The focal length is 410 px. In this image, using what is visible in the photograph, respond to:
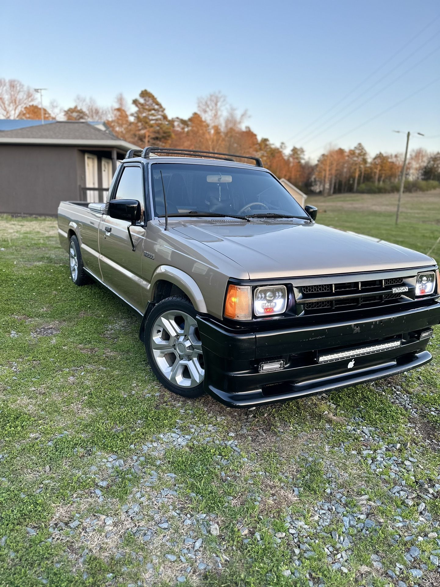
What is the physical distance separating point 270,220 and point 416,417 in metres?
2.09

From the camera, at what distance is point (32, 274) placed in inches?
277

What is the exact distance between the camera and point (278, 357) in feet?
8.46

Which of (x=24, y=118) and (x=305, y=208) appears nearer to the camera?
(x=305, y=208)

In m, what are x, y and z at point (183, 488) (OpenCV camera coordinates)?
(-0.21, 1.11, 2.31)

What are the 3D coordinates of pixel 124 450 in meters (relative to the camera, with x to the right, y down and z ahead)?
(-0.62, 1.01, 2.61)

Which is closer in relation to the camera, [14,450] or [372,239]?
[14,450]

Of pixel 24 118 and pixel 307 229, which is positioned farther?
pixel 24 118

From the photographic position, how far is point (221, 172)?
4.14 m

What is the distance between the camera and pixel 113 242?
4379 millimetres

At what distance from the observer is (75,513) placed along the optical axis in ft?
6.88

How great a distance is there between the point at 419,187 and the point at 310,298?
7885 cm

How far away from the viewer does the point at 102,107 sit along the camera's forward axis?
68.1 metres

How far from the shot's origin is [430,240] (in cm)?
1592

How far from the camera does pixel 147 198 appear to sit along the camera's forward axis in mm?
3711

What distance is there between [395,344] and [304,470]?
1.20 metres

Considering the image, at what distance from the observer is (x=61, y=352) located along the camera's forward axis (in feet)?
13.2

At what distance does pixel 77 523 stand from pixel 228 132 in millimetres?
59481

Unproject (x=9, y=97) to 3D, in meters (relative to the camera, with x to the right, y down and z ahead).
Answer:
(-32.83, -30.45, 63.16)

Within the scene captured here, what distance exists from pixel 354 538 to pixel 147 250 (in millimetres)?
2544

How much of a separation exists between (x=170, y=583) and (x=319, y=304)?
67.9 inches

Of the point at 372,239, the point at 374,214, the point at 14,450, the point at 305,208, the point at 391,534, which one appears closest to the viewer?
the point at 391,534

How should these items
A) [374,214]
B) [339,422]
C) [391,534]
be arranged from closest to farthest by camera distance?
[391,534] → [339,422] → [374,214]
